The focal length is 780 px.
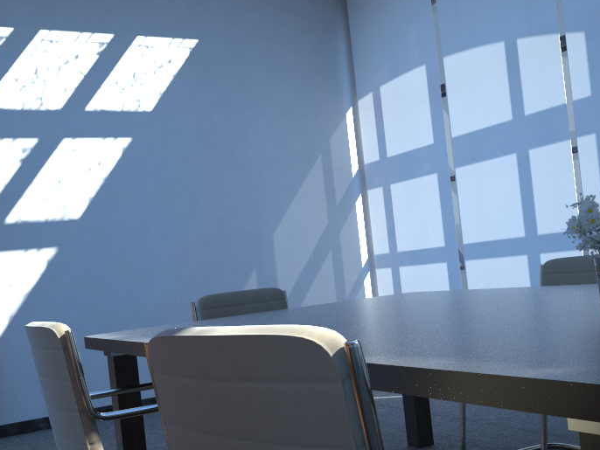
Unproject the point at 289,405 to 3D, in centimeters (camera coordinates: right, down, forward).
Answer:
(-1, 25, 108)

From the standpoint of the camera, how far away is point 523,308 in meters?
2.30

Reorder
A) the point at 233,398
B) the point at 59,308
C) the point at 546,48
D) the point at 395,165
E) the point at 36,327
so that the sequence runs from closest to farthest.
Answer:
the point at 233,398 < the point at 36,327 < the point at 546,48 < the point at 59,308 < the point at 395,165

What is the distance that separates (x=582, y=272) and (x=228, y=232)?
377 cm

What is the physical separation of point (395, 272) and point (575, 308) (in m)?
4.99

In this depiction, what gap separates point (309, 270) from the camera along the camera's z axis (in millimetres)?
7135

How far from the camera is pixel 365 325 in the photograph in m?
2.33

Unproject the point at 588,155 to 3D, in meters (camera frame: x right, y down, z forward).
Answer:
(1.92, -0.46, 5.12)

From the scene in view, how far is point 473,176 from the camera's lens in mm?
6109

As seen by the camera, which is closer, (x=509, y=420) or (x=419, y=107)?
(x=509, y=420)

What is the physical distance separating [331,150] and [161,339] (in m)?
6.16

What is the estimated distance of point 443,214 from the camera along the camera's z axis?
21.2 ft

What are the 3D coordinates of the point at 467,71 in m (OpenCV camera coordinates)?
(1.32, -1.21, 6.10)

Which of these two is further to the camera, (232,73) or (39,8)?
(232,73)

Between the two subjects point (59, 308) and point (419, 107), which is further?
point (419, 107)

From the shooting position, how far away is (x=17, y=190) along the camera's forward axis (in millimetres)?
5982

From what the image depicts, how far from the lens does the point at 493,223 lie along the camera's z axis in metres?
5.94

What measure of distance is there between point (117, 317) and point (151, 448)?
171 centimetres

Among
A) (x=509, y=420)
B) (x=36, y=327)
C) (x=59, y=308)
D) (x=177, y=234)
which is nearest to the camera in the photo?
(x=36, y=327)

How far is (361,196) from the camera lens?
7.50 m

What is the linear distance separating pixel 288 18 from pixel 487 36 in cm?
213

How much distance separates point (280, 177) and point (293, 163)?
0.20m

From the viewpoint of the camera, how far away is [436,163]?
21.3ft
